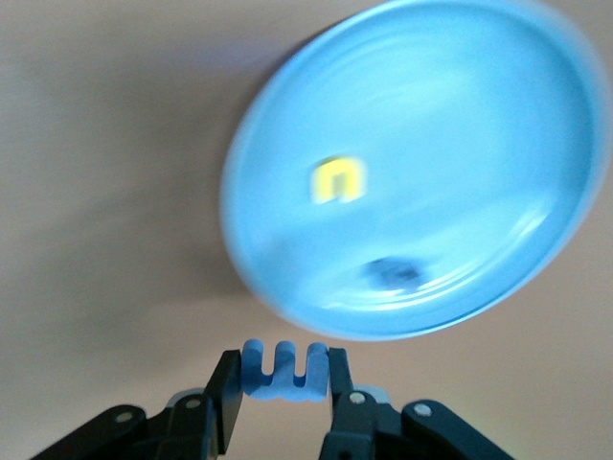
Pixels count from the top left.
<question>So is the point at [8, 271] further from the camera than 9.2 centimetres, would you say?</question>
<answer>Yep.</answer>
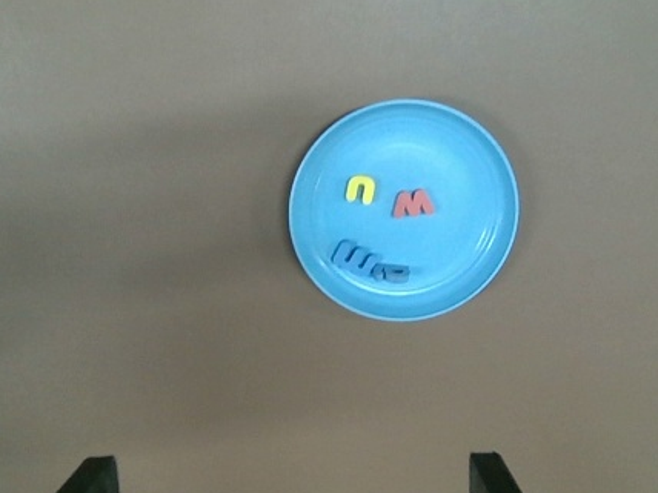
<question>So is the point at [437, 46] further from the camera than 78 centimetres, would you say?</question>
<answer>Nope.</answer>
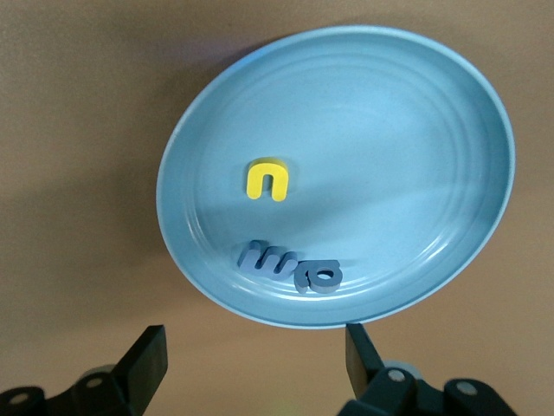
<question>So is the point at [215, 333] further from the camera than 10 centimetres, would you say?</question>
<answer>Yep.</answer>
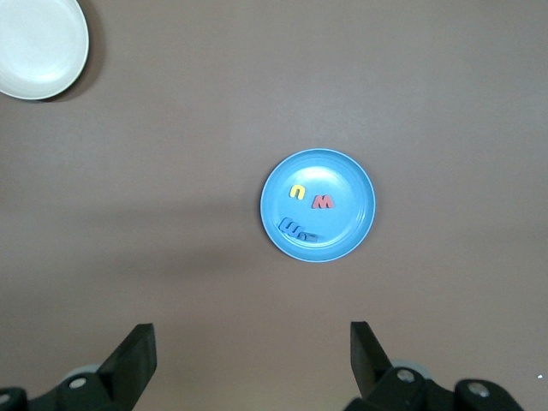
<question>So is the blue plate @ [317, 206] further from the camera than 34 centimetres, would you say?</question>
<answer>Yep.</answer>
